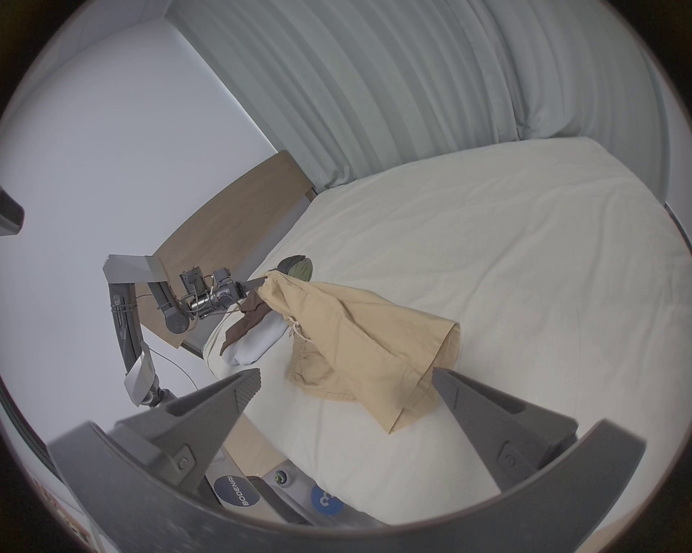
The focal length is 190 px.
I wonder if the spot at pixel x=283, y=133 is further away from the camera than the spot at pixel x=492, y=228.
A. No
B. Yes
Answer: B
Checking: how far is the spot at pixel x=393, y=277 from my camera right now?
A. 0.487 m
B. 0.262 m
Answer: A
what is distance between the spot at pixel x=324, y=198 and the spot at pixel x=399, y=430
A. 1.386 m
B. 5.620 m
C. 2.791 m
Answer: A
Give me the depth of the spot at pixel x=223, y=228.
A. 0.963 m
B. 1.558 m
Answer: A
